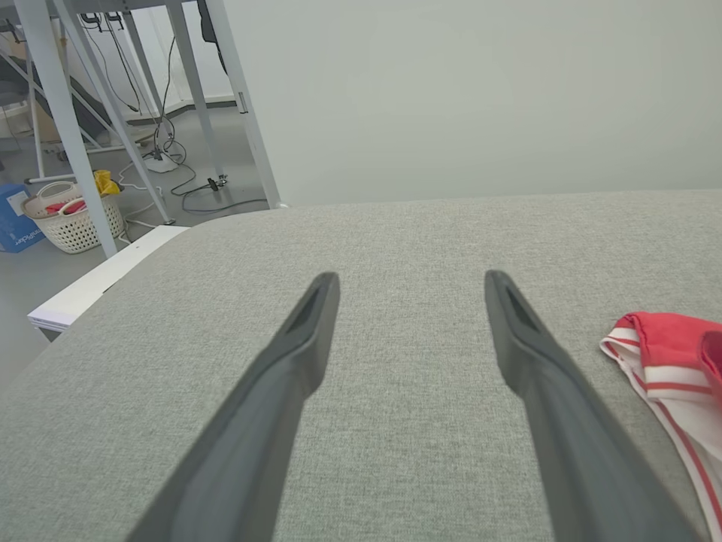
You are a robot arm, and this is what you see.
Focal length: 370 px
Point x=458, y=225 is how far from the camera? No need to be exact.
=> 14 inches
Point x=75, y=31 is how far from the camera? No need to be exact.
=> 41 inches
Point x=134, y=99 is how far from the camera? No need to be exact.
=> 92 inches
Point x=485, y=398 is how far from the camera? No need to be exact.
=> 8 inches
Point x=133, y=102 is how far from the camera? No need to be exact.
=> 92 inches
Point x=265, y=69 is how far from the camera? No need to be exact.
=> 24 inches
